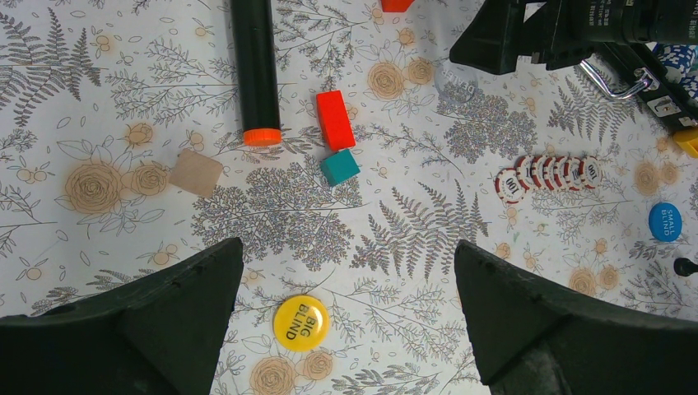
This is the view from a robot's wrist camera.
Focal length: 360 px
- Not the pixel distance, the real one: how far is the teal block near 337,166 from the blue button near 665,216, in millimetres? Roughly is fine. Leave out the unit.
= 437
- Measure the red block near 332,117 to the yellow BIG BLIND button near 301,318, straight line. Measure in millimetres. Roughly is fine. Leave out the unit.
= 186
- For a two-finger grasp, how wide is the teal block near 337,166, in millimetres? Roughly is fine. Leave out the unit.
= 30
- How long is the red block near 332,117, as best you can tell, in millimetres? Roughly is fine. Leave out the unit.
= 54
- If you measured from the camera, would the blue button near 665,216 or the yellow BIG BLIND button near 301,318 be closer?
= yellow BIG BLIND button
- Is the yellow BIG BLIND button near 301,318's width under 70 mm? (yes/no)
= Yes.
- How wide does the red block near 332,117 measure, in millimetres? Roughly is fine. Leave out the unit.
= 26
